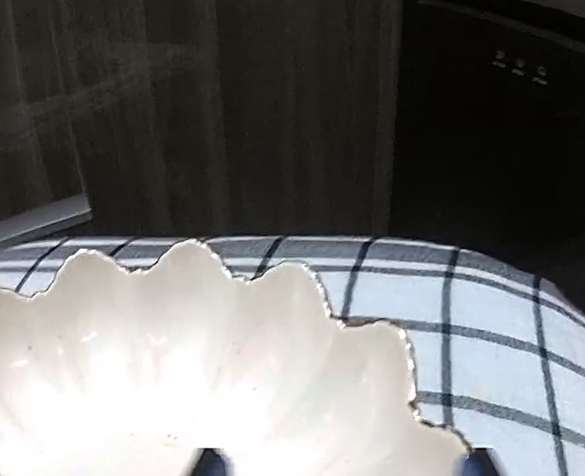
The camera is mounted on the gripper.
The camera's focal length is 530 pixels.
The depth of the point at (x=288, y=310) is 25.1 cm.
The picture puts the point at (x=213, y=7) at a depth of 55.5 cm.
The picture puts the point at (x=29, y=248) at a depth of 41.6 cm.
